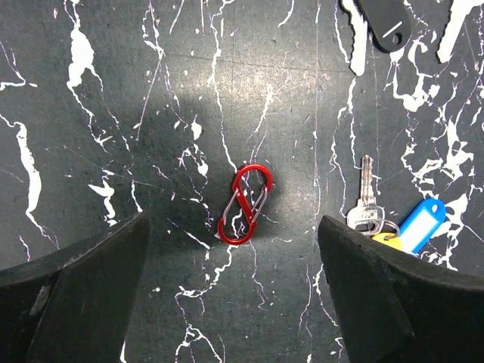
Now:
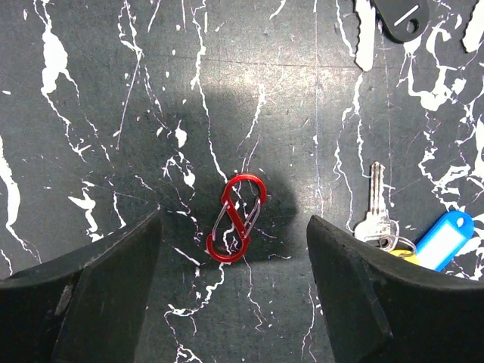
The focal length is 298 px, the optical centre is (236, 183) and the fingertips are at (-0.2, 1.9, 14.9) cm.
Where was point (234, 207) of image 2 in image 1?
[243, 194]
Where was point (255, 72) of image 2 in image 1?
[264, 73]
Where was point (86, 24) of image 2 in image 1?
[113, 24]
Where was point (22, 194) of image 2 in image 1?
[43, 182]
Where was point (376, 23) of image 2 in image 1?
[368, 34]
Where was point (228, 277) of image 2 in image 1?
[235, 259]
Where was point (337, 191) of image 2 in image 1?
[333, 181]
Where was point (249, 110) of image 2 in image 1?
[258, 107]
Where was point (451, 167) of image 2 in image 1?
[428, 160]
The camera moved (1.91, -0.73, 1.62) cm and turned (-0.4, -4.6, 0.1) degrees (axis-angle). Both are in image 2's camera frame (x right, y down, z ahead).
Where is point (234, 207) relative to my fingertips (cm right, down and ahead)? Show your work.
In image 1: (243, 194)
Lens distortion: small
Without the rotation = (243, 194) rotated by (0.4, 4.6, -0.1) degrees = (267, 192)
Shift in x = 267 - 234 = 33 px
Pixels from centre = 267 - 236 = 31 px
Depth = (focal length * move right - pixels from centre * move ahead) / shift = (298 * 1.91 - 31 * 1.62) / 33 = (569.18 - 50.22) / 33 = 518.96 / 33 = 15.7 cm
Right of the camera = (x - centre x) * depth / focal length = (234 - 236) * 15.7 / 298 = -0.1 cm
Down from the camera = (y - centre y) * depth / focal length = (207 - 183) * 15.7 / 298 = 1.3 cm
Offset = (right, down, depth) - fingertips = (-0.1, 1.3, 15.7) - (-0.2, 1.9, 14.9) = (0.1, -0.6, 0.8) cm
Would closing now pinch that exact spot? maybe
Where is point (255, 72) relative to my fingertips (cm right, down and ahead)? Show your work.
In image 1: (264, 73)
Lens distortion: small
Without the rotation = (264, 73) rotated by (0.4, 4.6, -0.1) degrees = (288, 69)
Shift in x = 288 - 255 = 33 px
Pixels from centre = 288 - 236 = 52 px
Depth = (focal length * move right - pixels from centre * move ahead) / shift = (298 * 1.91 - 52 * 1.62) / 33 = (569.18 - 84.24) / 33 = 484.94 / 33 = 14.7 cm
Right of the camera = (x - centre x) * depth / focal length = (255 - 236) * 14.7 / 298 = 0.9 cm
Down from the camera = (y - centre y) * depth / focal length = (72 - 183) * 14.7 / 298 = -5.5 cm
Offset = (right, down, depth) - fingertips = (0.9, -5.5, 14.7) - (-0.2, 1.9, 14.9) = (1.1, -7.4, -0.2) cm
Would closing now pinch that exact spot? no
